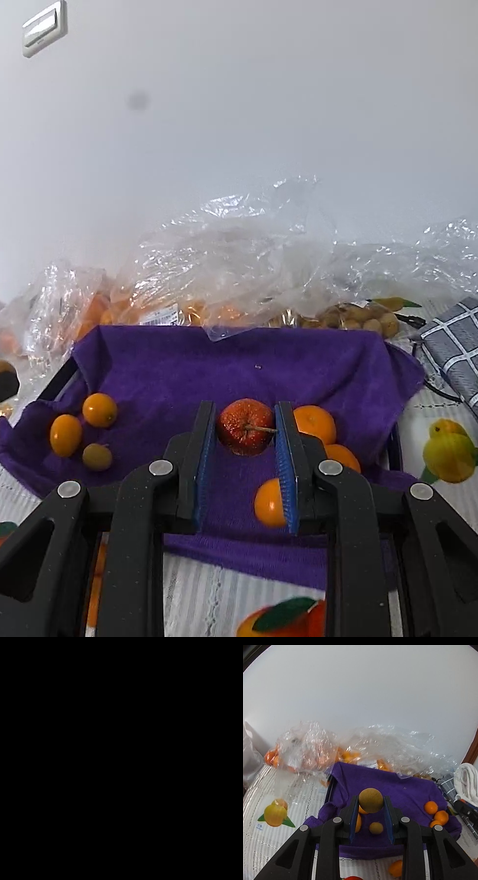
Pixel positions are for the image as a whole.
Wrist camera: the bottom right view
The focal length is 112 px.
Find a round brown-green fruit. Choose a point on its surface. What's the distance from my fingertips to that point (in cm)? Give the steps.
Where the fingertips would meet: at (370, 799), depth ≈ 13.1 cm
Round brown-green fruit: at (371, 800), depth ≈ 10.8 cm
Forward = object depth - fingertip depth = 10.8 - 13.1 = -2.3 cm
Right of the fingertips ≈ 0.1 cm
Down from the fingertips ≈ -0.5 cm
Straight-line distance = √(forward² + right² + down²) = √((-2.3)² + 0.1² + (-0.5)²) = 2.4 cm
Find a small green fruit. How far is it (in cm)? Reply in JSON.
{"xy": [376, 828], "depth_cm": 17.8}
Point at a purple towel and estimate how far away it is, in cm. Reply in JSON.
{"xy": [401, 789], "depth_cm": 31.3}
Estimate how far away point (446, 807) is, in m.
0.264
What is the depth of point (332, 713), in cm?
30.2
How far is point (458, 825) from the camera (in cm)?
20.2
